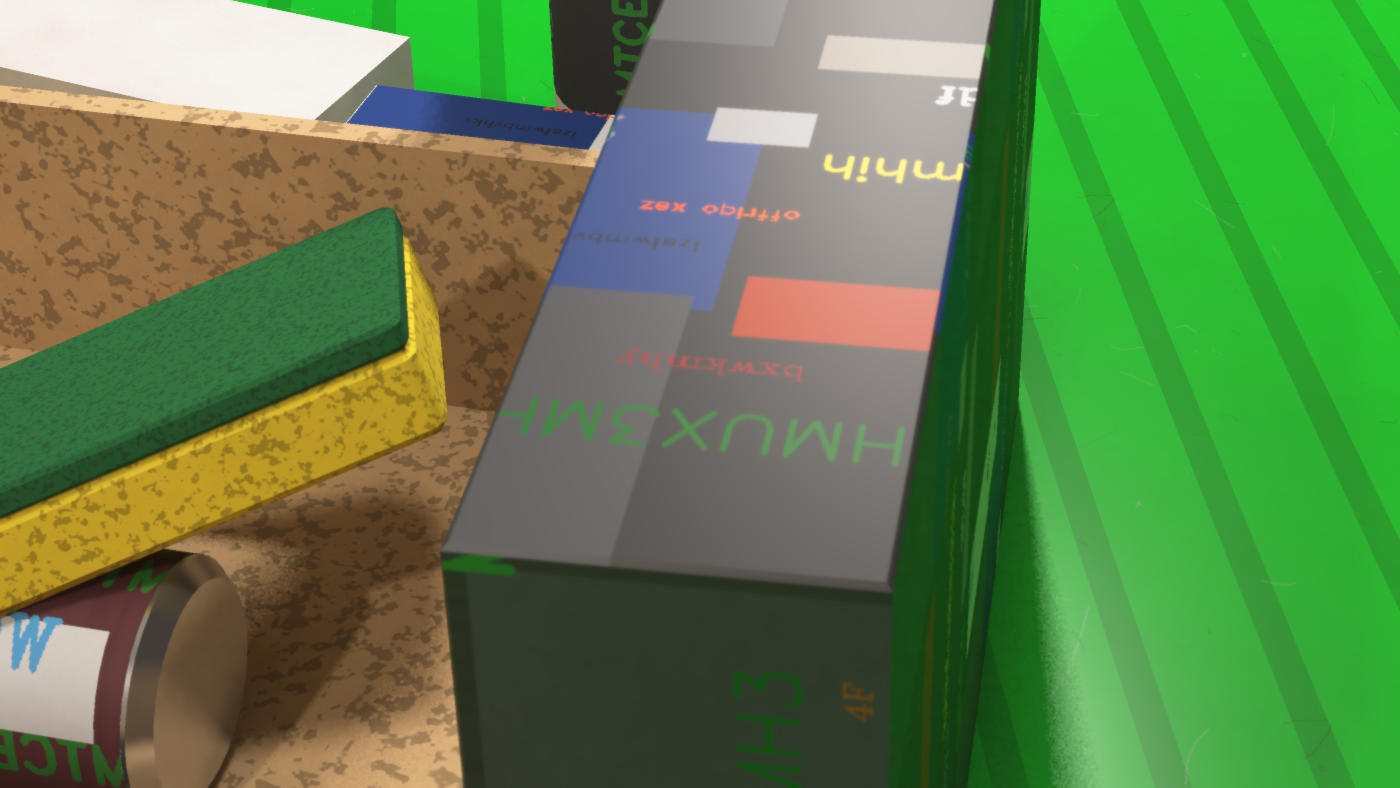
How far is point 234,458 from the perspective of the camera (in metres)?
0.507

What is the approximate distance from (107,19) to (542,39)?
15.0 centimetres

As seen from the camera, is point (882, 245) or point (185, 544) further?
point (185, 544)

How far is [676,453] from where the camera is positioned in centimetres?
33.0

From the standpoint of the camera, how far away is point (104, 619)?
51.4 centimetres

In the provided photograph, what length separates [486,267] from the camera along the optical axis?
63.1 cm

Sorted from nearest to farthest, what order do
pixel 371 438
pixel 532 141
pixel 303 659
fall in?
1. pixel 371 438
2. pixel 303 659
3. pixel 532 141

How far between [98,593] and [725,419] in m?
0.220

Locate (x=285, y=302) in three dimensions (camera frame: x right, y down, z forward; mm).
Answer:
(-82, -18, 535)

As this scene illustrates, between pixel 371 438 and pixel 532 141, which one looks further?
pixel 532 141

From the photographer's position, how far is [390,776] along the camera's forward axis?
1.807ft

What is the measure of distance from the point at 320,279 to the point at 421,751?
0.100m

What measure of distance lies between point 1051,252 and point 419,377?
25.6cm

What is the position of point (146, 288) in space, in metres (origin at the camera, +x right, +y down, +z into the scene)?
(-0.135, -0.026, 0.660)

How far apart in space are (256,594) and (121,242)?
0.106m

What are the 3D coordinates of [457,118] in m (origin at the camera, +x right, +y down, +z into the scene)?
(-0.058, -0.065, 0.640)

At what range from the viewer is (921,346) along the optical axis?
0.348 m

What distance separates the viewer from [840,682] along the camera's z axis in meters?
0.318

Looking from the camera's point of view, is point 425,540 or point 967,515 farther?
point 425,540

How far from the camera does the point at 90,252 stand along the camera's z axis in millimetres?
658

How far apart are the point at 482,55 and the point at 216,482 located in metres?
0.327

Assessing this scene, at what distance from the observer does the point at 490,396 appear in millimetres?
653

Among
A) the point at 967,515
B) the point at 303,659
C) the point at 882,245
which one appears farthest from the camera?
the point at 303,659
